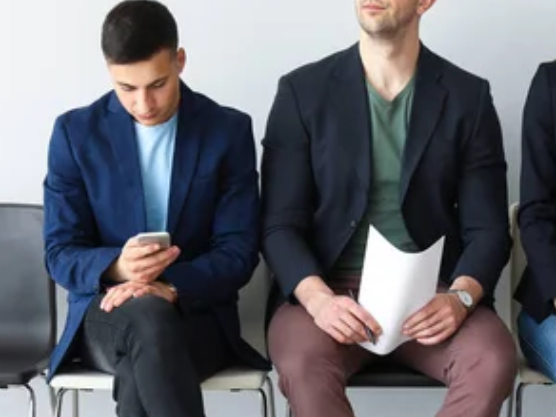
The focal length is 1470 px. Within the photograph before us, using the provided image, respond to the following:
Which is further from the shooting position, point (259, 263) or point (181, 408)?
point (259, 263)

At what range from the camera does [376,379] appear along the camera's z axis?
333 centimetres

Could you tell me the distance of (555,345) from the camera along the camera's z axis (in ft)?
11.0

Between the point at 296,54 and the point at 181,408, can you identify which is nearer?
the point at 181,408

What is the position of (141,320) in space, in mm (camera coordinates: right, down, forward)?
(-297, 245, 3207)

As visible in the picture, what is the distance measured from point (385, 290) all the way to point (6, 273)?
112 cm

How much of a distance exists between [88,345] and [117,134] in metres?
0.50

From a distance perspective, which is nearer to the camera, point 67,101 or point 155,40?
point 155,40

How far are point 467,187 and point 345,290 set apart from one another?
0.39m

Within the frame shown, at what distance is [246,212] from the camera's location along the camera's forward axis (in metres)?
3.51

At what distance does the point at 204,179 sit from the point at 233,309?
315 mm

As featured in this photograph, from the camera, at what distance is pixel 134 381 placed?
10.5 feet

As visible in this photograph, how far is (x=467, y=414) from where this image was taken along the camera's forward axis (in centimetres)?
322

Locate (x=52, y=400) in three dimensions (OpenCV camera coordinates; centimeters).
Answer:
(-58, 50, 379)

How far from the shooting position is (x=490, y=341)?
3.28 m

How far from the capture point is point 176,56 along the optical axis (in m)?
3.41

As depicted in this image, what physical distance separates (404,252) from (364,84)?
0.48m

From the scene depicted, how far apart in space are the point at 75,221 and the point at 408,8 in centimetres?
93

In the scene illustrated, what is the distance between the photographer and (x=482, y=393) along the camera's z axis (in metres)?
3.22

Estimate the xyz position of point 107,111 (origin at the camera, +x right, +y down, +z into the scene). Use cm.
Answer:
(-40, -23, 351)

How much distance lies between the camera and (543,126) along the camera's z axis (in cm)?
352
